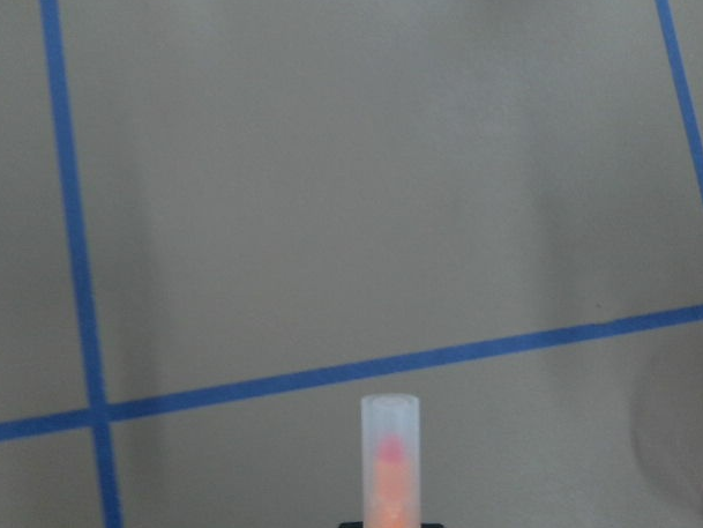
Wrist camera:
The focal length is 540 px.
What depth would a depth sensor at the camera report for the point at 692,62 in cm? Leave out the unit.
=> 37.5
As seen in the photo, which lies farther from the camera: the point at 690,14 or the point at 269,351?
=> point at 690,14
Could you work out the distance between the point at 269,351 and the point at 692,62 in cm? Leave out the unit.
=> 35.3
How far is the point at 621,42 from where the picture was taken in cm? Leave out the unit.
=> 37.0
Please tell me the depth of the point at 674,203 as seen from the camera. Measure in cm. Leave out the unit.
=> 36.2
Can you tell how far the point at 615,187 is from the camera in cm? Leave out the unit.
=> 35.8
